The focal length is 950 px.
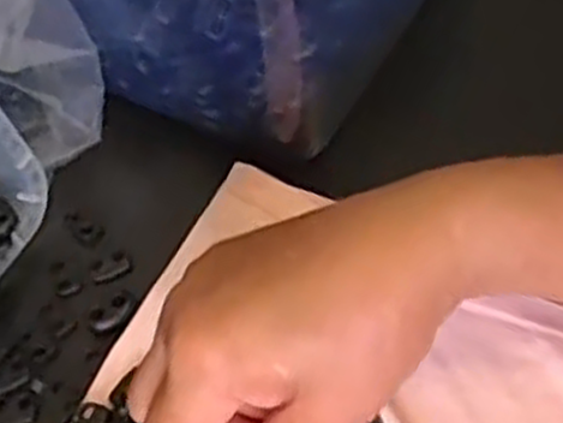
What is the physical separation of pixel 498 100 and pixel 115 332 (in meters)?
0.370

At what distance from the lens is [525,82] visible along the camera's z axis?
640 millimetres

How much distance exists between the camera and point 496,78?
2.117ft

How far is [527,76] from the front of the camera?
0.637m

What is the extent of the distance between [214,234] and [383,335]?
5.32 inches

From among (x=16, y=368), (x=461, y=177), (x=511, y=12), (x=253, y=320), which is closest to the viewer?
(x=253, y=320)

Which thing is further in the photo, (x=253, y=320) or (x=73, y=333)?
(x=73, y=333)

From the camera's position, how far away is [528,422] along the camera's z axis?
1.130 ft

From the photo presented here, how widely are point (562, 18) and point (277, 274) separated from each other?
1.283ft

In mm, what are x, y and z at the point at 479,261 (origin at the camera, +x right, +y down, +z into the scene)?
(59, 15, 284)

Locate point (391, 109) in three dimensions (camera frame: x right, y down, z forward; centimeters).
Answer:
(8.0, -7.3, 68.1)

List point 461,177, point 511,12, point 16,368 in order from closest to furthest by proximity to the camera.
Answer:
point 461,177
point 16,368
point 511,12

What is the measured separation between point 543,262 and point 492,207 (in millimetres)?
23

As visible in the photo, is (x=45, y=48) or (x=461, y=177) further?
(x=45, y=48)

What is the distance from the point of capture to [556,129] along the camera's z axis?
65.7 cm

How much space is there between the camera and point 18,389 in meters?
0.373

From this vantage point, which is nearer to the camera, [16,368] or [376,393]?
[376,393]

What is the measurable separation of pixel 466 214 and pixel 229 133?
175 millimetres

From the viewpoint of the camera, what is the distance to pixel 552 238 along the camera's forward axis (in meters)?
0.288

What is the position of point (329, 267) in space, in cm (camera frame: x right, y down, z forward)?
(1.4, 1.6, 27.8)

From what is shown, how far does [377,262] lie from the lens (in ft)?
0.909

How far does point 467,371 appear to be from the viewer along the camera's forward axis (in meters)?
0.358
